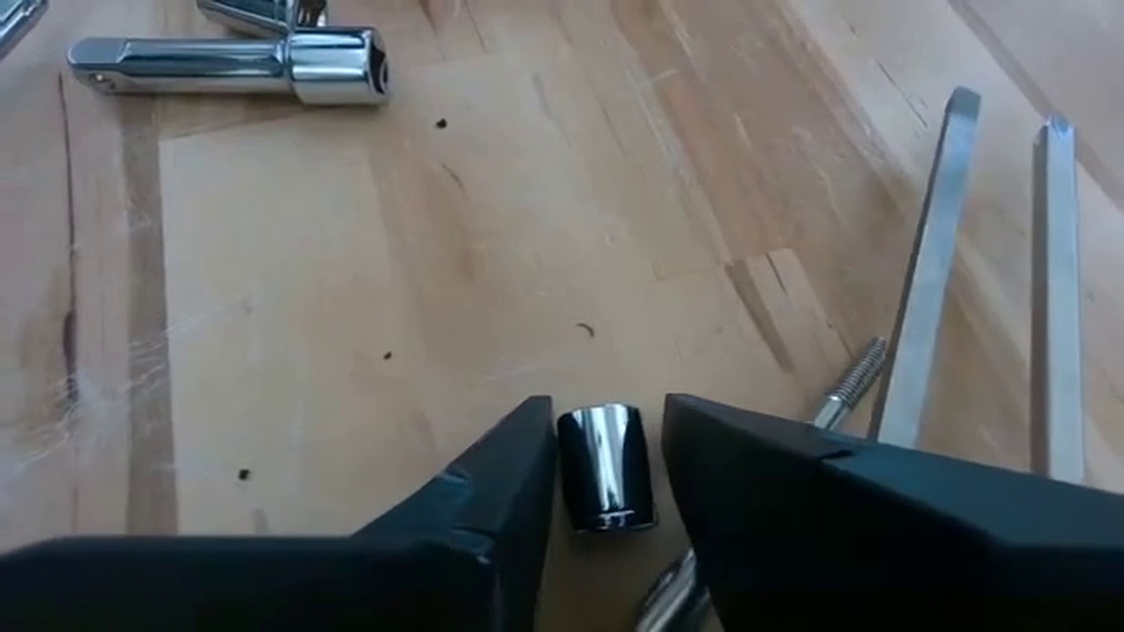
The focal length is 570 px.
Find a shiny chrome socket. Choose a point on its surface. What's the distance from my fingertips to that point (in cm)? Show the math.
Where the fingertips would meet: pixel (619, 421), depth ≈ 11.0 cm
Shiny chrome socket: pixel (606, 469), depth ≈ 9.7 cm
Ahead = object depth - fingertip depth = 9.7 - 11.0 = -1.3 cm
Right of the fingertips ≈ -0.3 cm
Down from the fingertips ≈ 0.6 cm
Total distance = √(ahead² + right² + down²) = √((-1.3)² + (-0.3)² + 0.6²) = 1.5 cm
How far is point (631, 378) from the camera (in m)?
0.11
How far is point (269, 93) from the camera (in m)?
0.12
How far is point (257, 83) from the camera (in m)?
0.12
